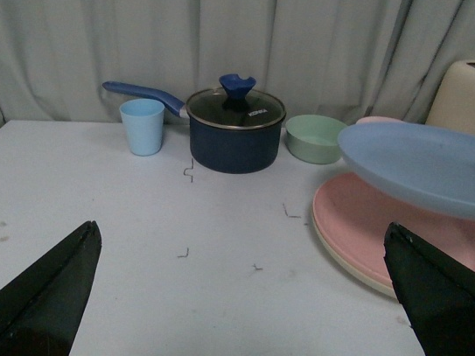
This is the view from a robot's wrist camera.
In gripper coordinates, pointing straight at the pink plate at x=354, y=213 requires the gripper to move down.
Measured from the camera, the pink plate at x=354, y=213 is 19.0 inches away.
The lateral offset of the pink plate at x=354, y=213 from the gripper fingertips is 7.9 inches right.
